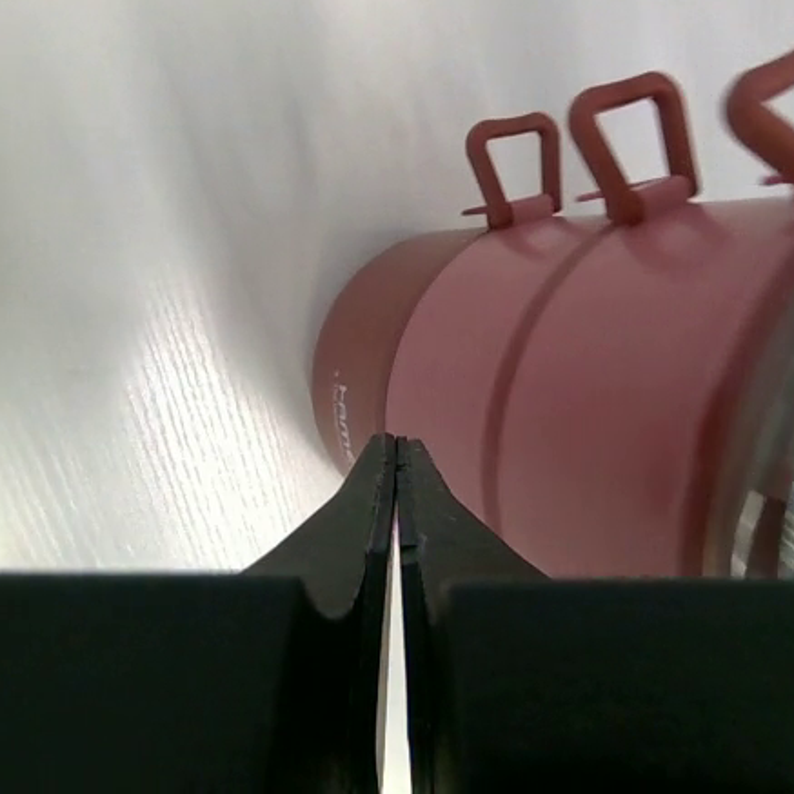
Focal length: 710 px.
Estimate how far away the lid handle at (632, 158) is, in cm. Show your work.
Physical size: about 4.0 cm
Edge pixels: (618, 82), (643, 217)
Size in the image = sqrt((643 - 618)^2 + (217 - 82)^2) = 137 px
Distance = focal length * physical size / size in the image = 710 * 4.0 / 137 = 20.7 cm
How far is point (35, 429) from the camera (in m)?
0.285
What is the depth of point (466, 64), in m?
0.354
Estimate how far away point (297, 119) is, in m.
0.318
